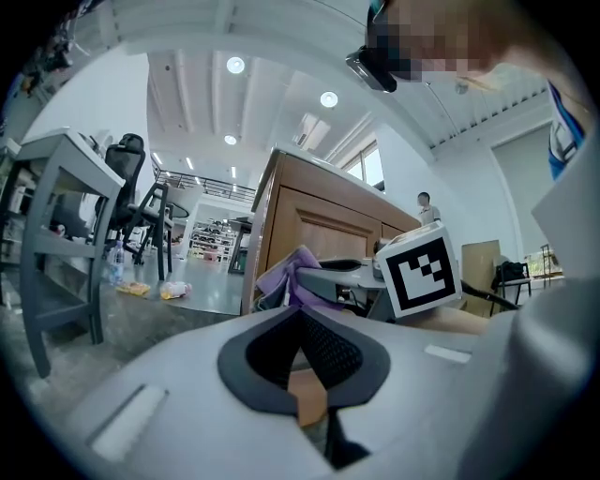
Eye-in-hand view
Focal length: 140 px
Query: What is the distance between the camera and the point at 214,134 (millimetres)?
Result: 5449 millimetres
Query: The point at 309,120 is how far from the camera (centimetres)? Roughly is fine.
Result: 437 centimetres
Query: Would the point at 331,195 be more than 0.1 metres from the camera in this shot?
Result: yes
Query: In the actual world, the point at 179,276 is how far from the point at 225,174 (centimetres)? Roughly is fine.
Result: 676 centimetres
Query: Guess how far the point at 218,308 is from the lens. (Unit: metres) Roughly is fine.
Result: 0.56 metres
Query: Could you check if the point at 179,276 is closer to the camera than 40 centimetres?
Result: no
